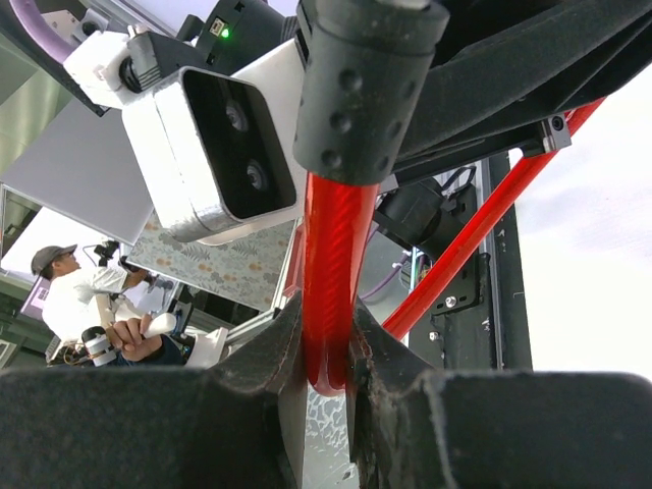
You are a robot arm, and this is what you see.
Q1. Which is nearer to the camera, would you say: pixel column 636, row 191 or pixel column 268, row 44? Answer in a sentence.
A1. Of pixel column 636, row 191 and pixel column 268, row 44, nearest the camera position is pixel column 268, row 44.

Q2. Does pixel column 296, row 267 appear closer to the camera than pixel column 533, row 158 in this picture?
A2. nope

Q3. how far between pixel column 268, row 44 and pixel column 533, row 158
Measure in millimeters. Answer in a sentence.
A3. Pixel column 268, row 44 and pixel column 533, row 158 are 130 mm apart.

